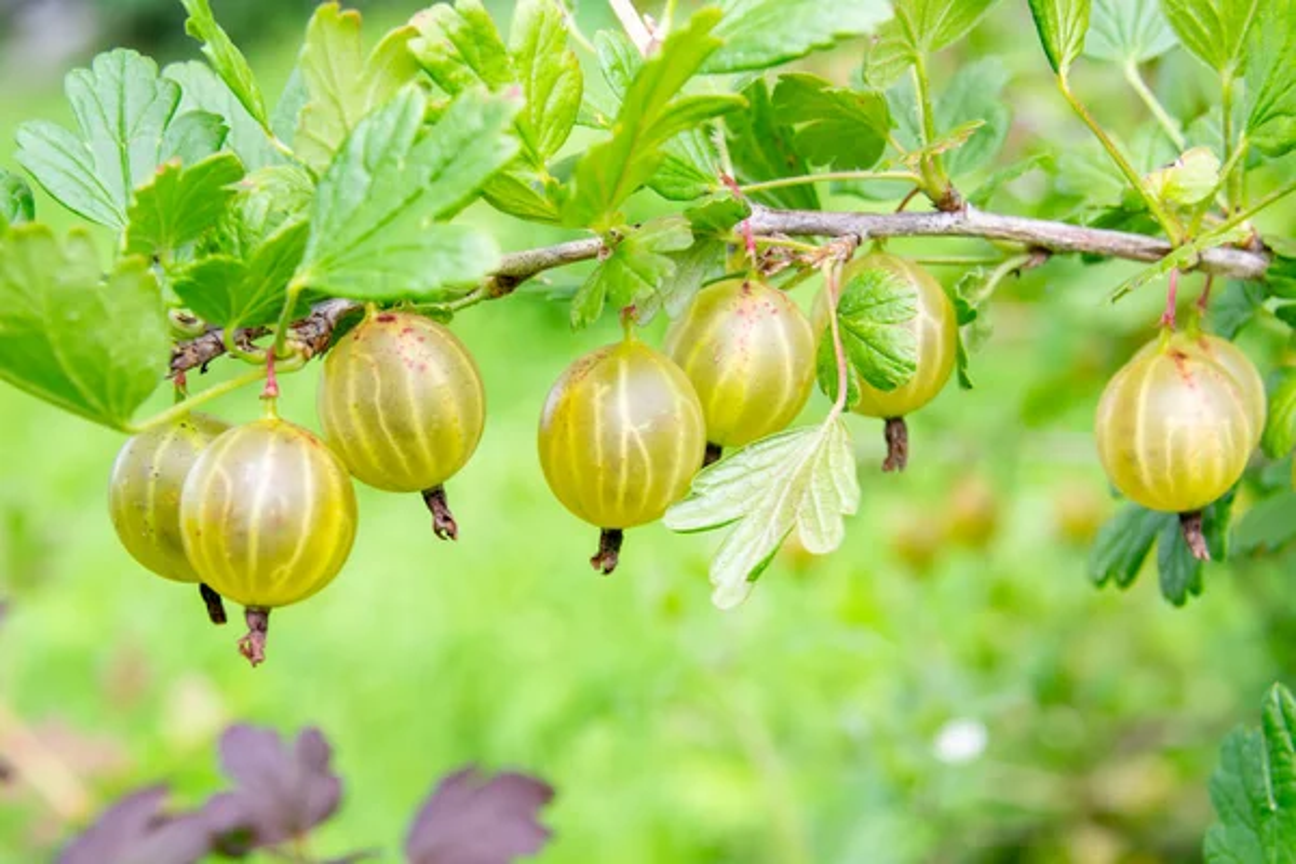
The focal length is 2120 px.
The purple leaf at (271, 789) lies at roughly 31.1 cm from the camera.
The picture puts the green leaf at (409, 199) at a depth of 21.0 cm.
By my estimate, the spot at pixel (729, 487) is 23.6 cm from the camera.
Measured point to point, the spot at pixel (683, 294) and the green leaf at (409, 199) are 4.6 cm apart.
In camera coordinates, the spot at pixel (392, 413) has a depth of 23.2 cm.
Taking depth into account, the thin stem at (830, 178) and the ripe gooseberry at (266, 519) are 7.8 cm apart.
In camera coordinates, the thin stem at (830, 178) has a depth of 25.2 cm.
